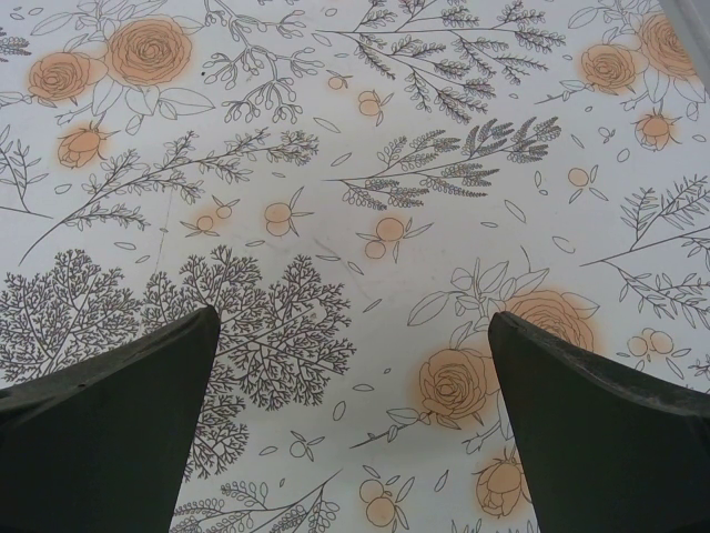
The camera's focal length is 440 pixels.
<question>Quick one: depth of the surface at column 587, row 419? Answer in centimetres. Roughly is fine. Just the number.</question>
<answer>9</answer>
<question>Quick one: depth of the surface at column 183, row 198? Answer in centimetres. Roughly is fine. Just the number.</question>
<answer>18</answer>
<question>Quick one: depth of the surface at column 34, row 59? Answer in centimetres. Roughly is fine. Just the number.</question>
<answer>20</answer>
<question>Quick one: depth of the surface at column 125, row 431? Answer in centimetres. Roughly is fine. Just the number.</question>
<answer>9</answer>
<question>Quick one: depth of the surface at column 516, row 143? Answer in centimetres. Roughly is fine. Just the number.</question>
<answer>20</answer>
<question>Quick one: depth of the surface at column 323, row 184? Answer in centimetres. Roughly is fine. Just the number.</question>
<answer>19</answer>
